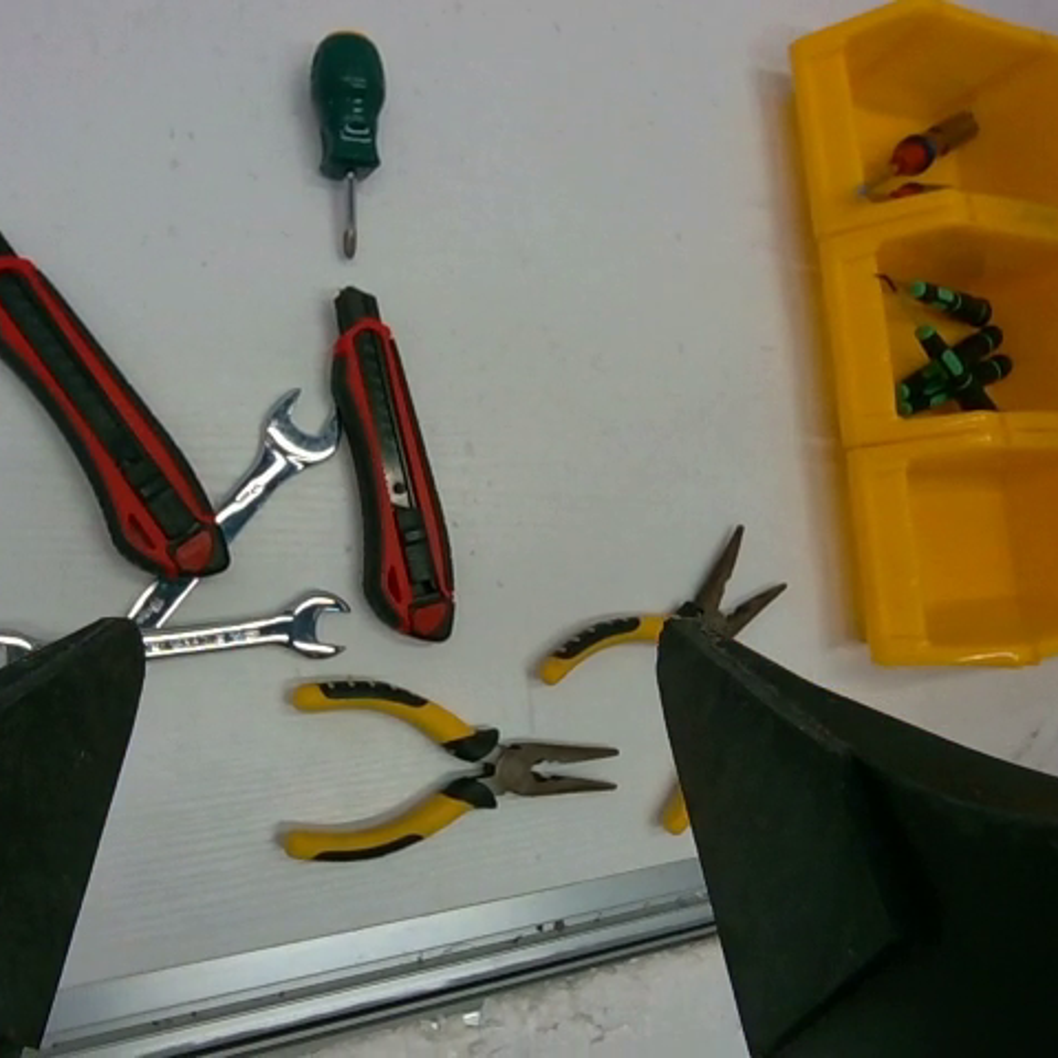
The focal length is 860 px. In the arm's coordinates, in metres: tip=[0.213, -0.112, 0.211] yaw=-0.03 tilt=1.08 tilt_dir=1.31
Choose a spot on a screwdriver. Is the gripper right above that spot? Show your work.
Screwdriver: at (349, 78)
Spot straight below the gripper: (208, 656)
Offset right in the picture: about 0.047 m
Offset up in the picture: about 0.249 m
Picture right, in the arm's axes = (cos(yaw), sin(yaw)) = (cos(-0.03), sin(-0.03)) = (1.000, -0.030)
Picture up, in the arm's axes = (-sin(yaw), cos(yaw)) = (0.030, 1.000)
Move = offset right * picture right + offset up * picture up = 0.047 * (1.000, -0.030) + 0.249 * (0.030, 1.000) = (0.054, 0.248) m
Goal = tip + move = (0.213, -0.112) + (0.054, 0.248) = (0.267, 0.136) m
Distance to move = sqrt(0.054^2 + 0.248^2) = 0.254 m
Lined up (within 0.02 m)? 0.254 >= 0.02, so no
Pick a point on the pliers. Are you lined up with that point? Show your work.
Pliers: at (505, 765)
Spot straight below the gripper: (208, 656)
Offset right in the picture: about 0.132 m
Offset up in the picture: about -0.049 m
Picture right, in the arm's axes = (cos(yaw), sin(yaw)) = (cos(-0.03), sin(-0.03)) = (1.000, -0.030)
Picture up, in the arm's axes = (-sin(yaw), cos(yaw)) = (0.030, 1.000)
Move = offset right * picture right + offset up * picture up = 0.132 * (1.000, -0.030) + (-0.049) * (0.030, 1.000) = (0.131, -0.053) m
Goal = tip + move = (0.213, -0.112) + (0.131, -0.053) = (0.344, -0.165) m
Distance to move = sqrt(0.131^2 + (-0.053)^2) = 0.141 m
Lined up (within 0.02 m)? 0.141 >= 0.02, so no
